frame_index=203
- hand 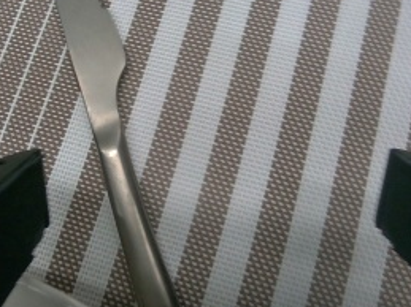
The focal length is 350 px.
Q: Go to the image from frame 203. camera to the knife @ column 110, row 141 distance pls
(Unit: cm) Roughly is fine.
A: about 13 cm
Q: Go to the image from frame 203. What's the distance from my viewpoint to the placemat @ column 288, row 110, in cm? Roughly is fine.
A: about 13 cm
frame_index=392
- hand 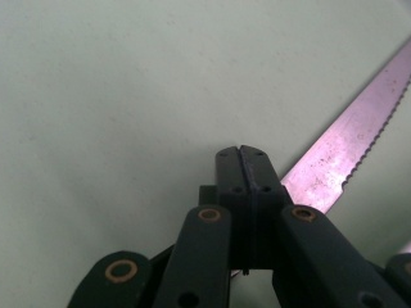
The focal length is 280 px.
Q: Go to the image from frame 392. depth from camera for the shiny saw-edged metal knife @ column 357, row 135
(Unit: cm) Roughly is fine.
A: about 11 cm
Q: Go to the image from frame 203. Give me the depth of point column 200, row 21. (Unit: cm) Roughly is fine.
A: about 14 cm
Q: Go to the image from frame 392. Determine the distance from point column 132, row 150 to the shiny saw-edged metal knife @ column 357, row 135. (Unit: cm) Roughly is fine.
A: about 9 cm
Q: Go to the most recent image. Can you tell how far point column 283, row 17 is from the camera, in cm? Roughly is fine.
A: about 11 cm
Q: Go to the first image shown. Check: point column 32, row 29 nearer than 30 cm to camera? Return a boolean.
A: true
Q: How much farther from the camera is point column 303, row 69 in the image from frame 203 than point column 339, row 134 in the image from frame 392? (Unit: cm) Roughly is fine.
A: 3 cm
